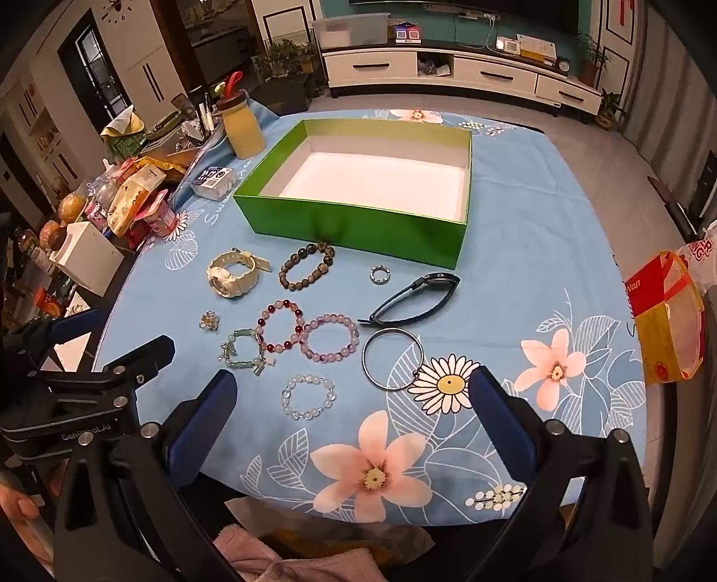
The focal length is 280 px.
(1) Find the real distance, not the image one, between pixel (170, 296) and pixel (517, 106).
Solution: 224cm
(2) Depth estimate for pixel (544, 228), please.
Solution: 31cm
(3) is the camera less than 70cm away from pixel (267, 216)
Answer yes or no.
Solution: yes
